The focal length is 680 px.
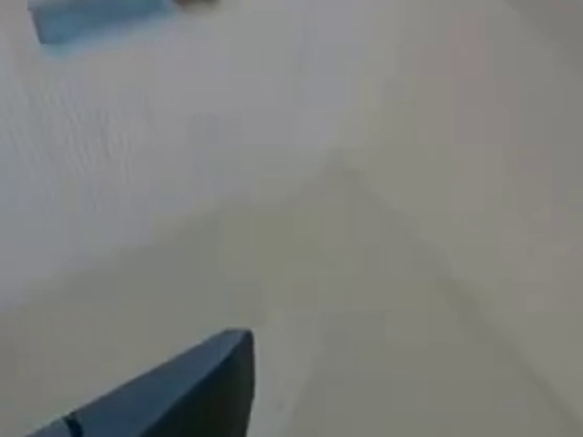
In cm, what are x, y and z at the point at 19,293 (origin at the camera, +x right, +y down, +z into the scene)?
(-14.1, 4.1, 38.9)

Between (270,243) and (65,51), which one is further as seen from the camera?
(270,243)

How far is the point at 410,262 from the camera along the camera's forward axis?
422 millimetres

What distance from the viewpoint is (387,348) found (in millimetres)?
387

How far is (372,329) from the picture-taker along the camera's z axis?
1.292 feet

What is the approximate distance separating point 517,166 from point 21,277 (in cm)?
26.9

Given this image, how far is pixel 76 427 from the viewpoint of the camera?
74 millimetres

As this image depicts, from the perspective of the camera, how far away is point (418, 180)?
418mm

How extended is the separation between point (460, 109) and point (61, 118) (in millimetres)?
196

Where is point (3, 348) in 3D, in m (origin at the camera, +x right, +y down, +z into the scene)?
(-0.144, 0.067, 0.374)

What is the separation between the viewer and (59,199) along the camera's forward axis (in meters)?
0.367

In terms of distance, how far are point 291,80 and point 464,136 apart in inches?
4.10

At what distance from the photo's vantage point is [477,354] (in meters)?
0.389

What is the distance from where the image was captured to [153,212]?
415mm

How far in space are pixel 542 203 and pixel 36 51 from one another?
24.2cm

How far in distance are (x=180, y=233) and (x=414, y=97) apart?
15.9cm

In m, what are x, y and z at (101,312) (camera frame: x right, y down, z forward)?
(-0.100, 0.052, 0.389)

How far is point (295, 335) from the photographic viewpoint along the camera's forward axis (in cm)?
38.8

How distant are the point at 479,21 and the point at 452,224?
0.125 metres
